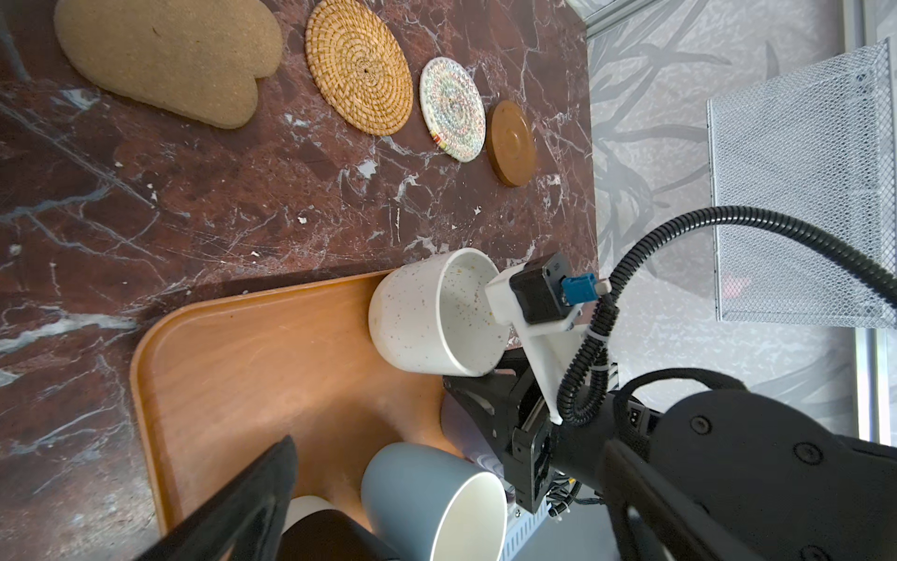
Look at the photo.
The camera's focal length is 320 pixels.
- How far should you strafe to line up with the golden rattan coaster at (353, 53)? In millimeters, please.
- 78 millimeters left
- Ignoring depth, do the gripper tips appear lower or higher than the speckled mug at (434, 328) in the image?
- lower
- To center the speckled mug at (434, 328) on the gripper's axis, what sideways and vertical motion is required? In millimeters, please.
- 6 millimeters left, 37 millimeters down
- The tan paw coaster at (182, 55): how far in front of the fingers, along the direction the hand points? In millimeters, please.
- 170 millimeters
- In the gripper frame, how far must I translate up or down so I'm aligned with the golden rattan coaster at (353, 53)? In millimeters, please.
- 129 millimeters up
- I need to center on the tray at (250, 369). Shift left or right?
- left
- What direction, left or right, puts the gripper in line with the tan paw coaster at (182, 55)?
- left
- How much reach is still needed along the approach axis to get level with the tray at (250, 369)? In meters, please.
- 0.109 meters
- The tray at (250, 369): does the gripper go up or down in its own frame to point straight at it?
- down
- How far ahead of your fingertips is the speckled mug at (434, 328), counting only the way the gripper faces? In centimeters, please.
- 11.7 centimeters
